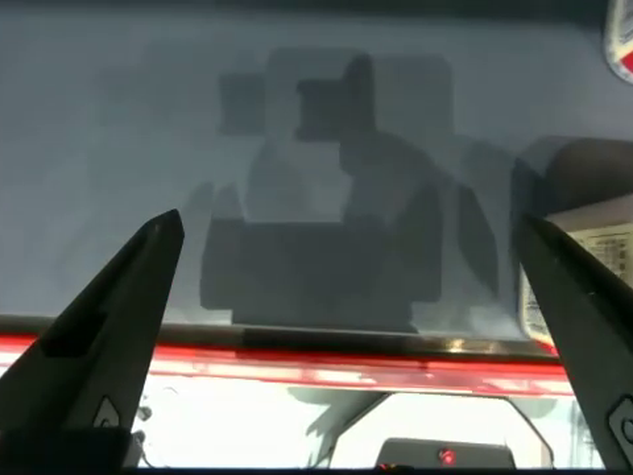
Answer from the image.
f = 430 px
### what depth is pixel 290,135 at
About 17.5cm from the camera.

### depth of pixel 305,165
Depth: 17.4cm.

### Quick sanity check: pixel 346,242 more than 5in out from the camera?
yes

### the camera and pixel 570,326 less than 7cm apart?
no

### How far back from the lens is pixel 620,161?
The camera is 17.6cm from pixel 620,161.

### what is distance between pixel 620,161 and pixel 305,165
I'd say 13.0cm.

